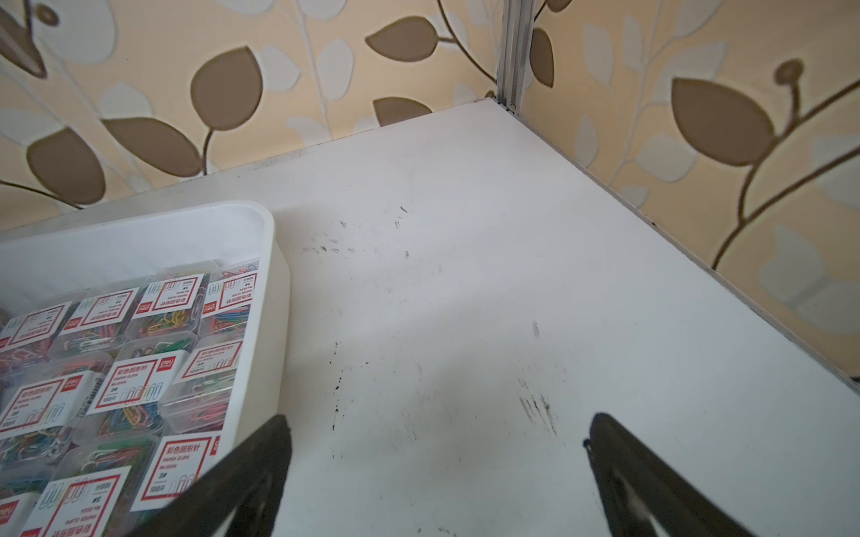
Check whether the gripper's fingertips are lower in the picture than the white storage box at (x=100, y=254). yes
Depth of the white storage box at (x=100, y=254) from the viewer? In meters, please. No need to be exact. 0.26 m
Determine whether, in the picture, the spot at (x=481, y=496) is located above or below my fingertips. below
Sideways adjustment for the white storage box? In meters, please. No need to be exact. left 0.30 m
